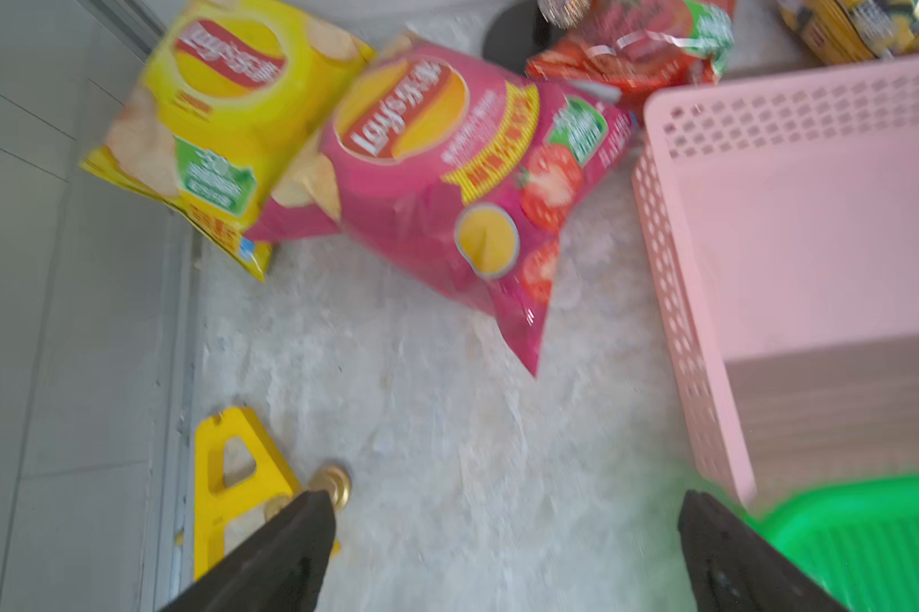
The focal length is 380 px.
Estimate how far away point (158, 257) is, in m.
0.335
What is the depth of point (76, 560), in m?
0.263
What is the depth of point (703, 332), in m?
0.225
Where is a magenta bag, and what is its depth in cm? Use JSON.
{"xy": [451, 183], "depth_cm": 22.0}
